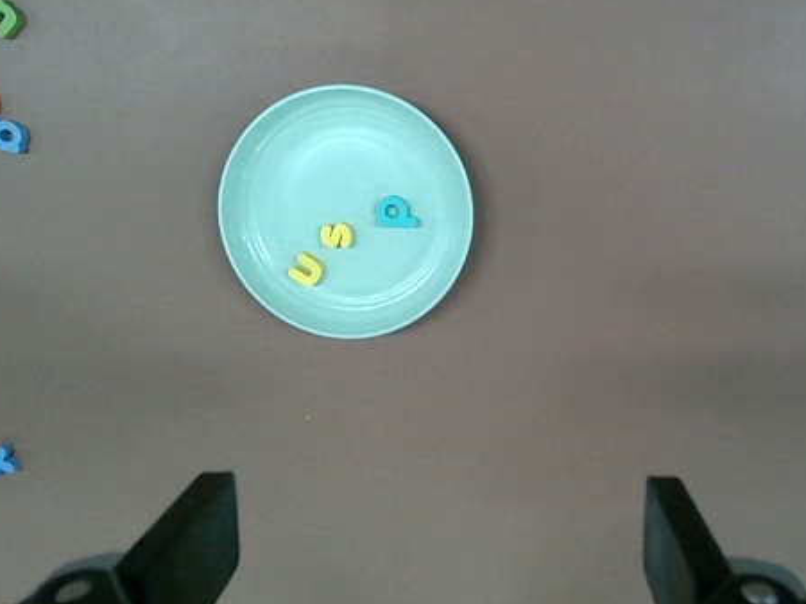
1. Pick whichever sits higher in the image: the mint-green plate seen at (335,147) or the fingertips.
the mint-green plate seen at (335,147)
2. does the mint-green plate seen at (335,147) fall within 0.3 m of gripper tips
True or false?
false
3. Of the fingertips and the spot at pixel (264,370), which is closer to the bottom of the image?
the fingertips
